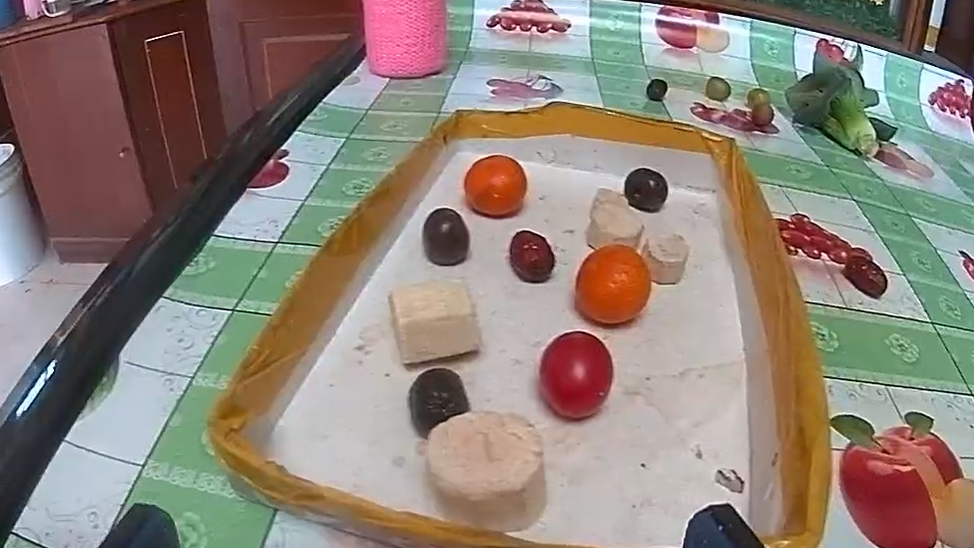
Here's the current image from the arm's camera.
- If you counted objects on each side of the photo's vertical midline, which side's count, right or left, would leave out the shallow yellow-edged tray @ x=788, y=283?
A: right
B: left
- B
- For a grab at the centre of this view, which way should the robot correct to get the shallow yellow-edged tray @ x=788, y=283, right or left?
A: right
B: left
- A
